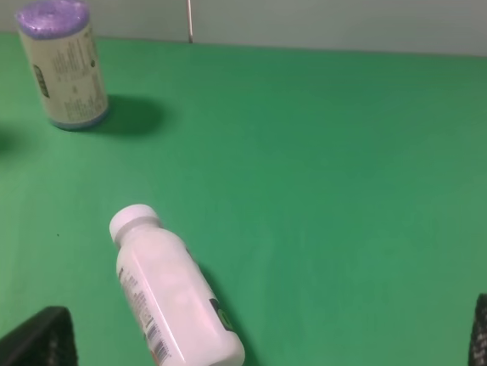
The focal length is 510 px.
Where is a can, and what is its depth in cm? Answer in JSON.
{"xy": [64, 63], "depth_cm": 45.1}
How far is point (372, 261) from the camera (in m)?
0.409
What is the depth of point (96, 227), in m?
0.423
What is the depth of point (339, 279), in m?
0.395
